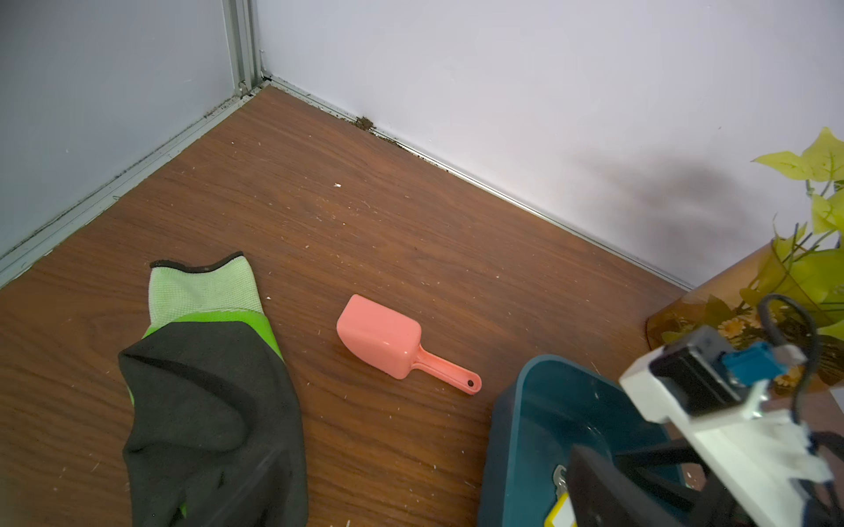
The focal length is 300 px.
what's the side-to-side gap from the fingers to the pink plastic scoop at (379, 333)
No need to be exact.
4 cm to the left

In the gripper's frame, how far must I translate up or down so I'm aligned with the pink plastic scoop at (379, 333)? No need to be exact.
7 cm down

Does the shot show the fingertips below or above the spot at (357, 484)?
above

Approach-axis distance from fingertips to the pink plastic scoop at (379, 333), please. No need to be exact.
16 cm

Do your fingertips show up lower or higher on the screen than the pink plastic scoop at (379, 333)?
lower

